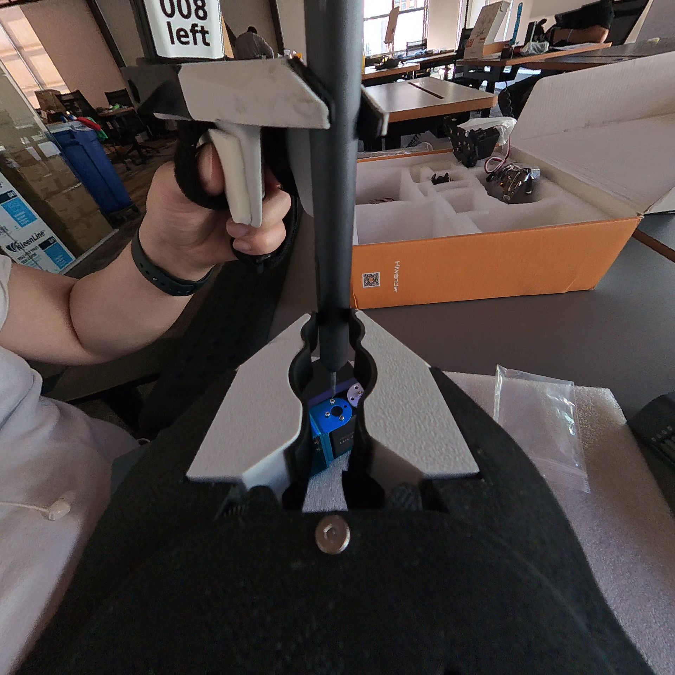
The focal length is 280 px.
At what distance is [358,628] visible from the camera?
0.132 feet

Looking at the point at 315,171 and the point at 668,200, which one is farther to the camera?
the point at 668,200

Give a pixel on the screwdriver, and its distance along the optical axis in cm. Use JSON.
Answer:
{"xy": [334, 182], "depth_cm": 9.9}

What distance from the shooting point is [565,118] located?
0.475m

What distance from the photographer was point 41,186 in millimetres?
2135

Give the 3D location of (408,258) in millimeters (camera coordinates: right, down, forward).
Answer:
(74, -83, 296)

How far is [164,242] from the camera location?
203 mm

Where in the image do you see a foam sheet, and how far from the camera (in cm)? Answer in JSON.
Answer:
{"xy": [621, 511], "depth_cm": 17.7}

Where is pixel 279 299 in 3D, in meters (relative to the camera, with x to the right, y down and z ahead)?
(-0.079, -0.053, 0.387)

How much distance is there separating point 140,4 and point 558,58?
8.544ft

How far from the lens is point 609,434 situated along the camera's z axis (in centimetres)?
21.1

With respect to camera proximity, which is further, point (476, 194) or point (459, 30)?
point (459, 30)

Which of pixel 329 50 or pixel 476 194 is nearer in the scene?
pixel 329 50

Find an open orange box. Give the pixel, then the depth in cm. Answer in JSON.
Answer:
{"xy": [493, 263], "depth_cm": 30.1}

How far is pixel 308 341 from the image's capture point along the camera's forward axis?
0.116 meters

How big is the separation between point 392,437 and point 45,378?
613mm

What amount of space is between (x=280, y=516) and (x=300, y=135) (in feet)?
0.506

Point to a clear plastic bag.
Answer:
(537,420)

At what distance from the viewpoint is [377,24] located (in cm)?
492.5

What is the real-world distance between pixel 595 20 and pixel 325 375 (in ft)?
12.099

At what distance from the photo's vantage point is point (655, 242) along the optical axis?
38.2cm
